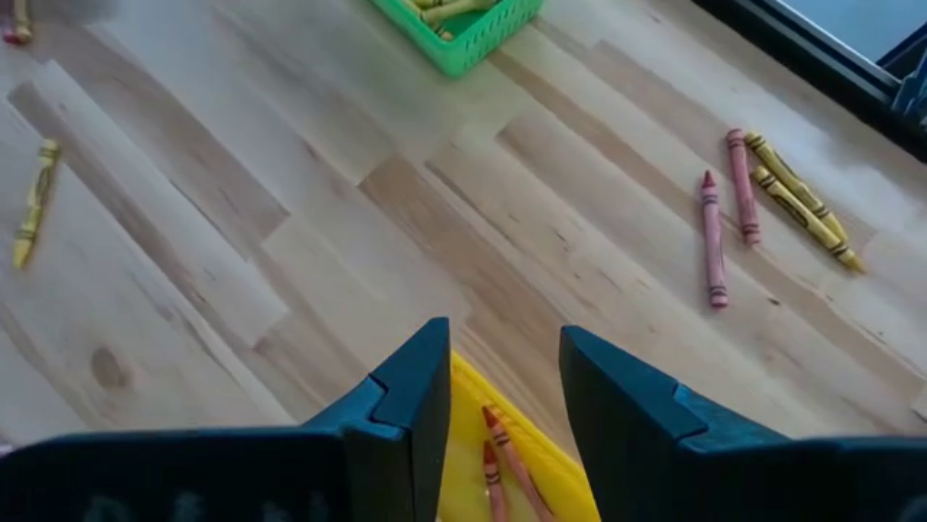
Along the image's vertical axis, the yellow crayon at (835, 245) is displaced from the green basket at (481, 28) in this direction: down.
Of the yellow bin at (555, 470) and the reddish crayon at (735, 137), the object located farther from the end-effector's fingertips is the reddish crayon.
For the yellow crayon at (835, 245) to get to the yellow bin at (555, 470), it must be dragged across the image to the left.
The yellow crayon at (835, 245), when compared with the green basket at (481, 28) in the photo, sits on the right.
